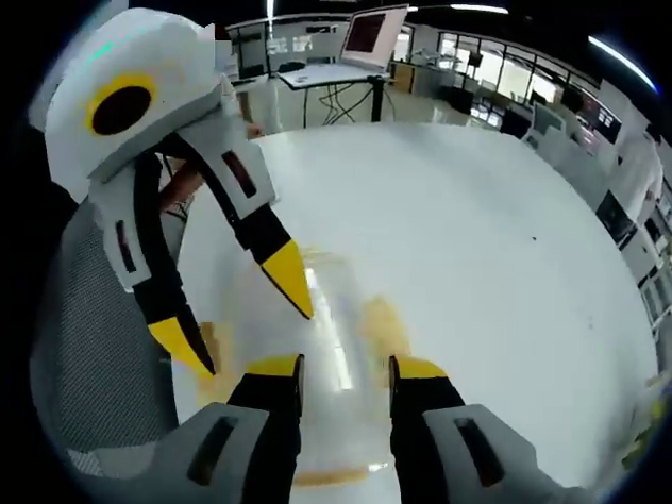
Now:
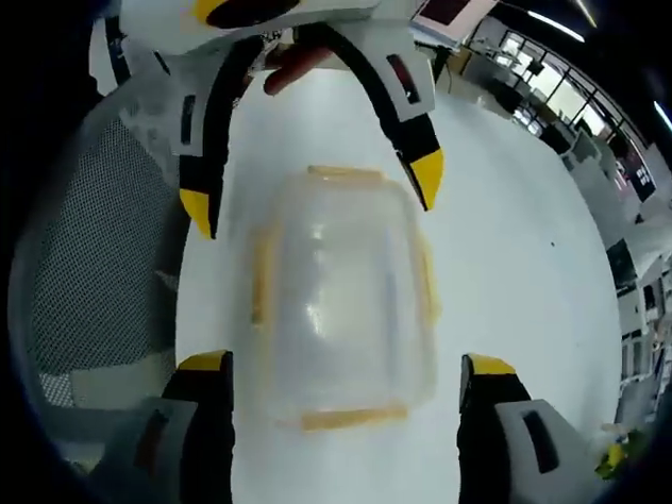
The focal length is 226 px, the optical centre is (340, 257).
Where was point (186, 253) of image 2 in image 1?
hidden
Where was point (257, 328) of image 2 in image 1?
hidden
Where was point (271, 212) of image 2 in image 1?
[235, 299]
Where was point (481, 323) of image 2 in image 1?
[463, 354]
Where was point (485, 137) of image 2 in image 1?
[437, 155]
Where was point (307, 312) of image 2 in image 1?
hidden
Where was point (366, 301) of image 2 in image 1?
[333, 365]
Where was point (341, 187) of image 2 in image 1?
hidden
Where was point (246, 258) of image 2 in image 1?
[221, 345]
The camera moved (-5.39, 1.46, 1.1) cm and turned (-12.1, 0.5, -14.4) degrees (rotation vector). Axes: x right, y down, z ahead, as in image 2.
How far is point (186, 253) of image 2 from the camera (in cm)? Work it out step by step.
Same point in image 1: hidden, so can't triangulate
Depth by eye ≈ 19.9 cm
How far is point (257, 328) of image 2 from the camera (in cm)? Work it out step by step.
Same point in image 1: hidden, so can't triangulate
Depth by eye ≈ 18.5 cm
